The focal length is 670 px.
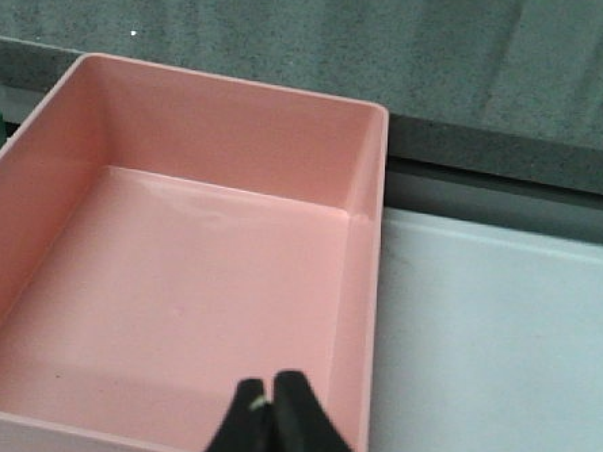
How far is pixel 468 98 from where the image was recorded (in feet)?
1.856

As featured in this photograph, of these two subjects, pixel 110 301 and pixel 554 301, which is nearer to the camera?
pixel 110 301

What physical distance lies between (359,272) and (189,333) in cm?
12.2

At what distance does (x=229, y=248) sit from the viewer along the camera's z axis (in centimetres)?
51.7

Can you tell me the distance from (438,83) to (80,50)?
0.295 meters

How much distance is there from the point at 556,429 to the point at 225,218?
284mm

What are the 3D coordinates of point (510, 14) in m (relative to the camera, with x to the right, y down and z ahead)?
(0.217, -0.221, 0.720)

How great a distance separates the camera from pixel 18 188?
1.401 feet

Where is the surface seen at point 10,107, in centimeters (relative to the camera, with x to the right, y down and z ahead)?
(-24.9, -10.1, 56.5)

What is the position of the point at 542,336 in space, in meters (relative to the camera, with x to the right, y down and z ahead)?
(0.177, 0.082, 0.503)

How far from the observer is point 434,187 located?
579mm

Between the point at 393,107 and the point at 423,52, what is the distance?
112 millimetres

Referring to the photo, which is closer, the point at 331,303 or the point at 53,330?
the point at 53,330

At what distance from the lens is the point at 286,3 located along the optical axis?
660mm

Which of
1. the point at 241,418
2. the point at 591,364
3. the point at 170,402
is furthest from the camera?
the point at 591,364

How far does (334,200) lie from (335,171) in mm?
30

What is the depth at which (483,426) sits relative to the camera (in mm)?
433

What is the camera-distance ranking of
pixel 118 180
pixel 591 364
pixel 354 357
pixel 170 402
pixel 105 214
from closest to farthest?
pixel 354 357
pixel 170 402
pixel 591 364
pixel 105 214
pixel 118 180

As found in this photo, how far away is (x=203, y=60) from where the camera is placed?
54.8cm

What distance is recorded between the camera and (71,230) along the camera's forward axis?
1.646 ft

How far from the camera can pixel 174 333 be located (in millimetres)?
445

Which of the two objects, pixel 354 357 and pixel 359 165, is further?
pixel 359 165

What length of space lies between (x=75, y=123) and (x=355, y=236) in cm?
22.8
